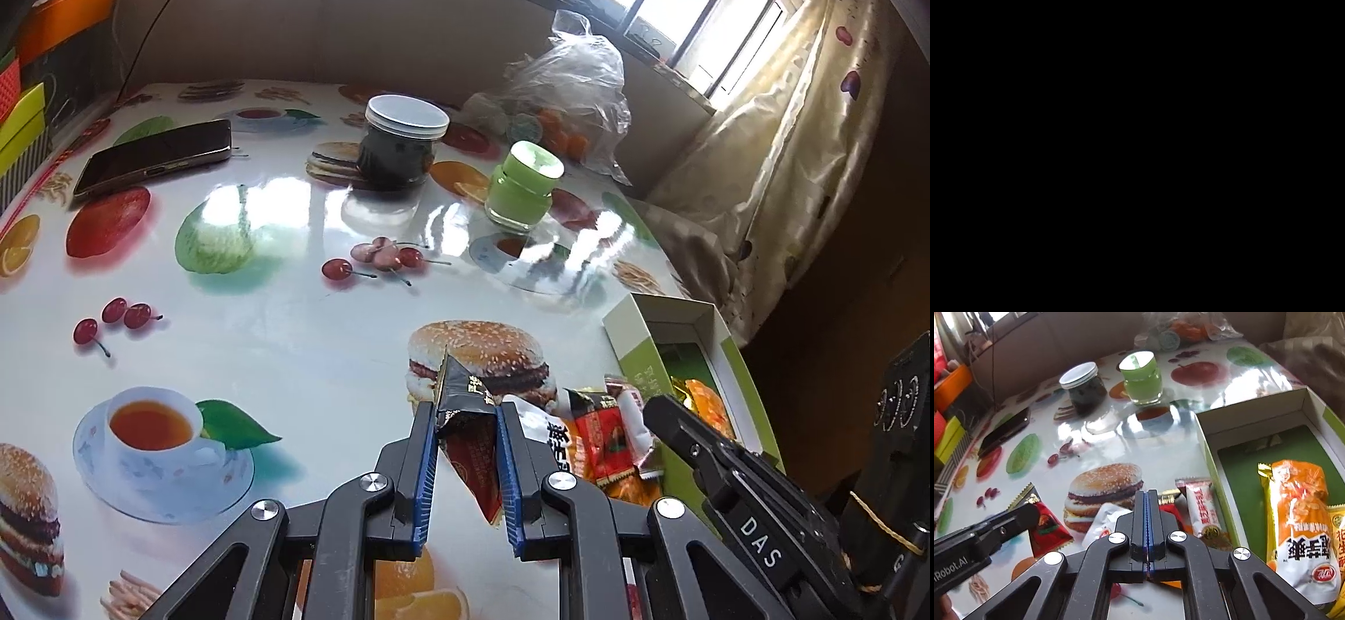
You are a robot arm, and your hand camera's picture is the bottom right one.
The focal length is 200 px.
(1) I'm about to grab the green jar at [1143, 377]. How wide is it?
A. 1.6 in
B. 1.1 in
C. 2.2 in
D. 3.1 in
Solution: C
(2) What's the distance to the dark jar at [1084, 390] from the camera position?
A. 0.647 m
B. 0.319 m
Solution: B
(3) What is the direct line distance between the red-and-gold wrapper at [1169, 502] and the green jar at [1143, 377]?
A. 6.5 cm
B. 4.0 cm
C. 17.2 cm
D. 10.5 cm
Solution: C
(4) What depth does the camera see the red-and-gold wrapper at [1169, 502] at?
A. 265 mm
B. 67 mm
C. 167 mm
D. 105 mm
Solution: C
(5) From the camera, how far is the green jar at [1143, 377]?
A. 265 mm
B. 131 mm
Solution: A
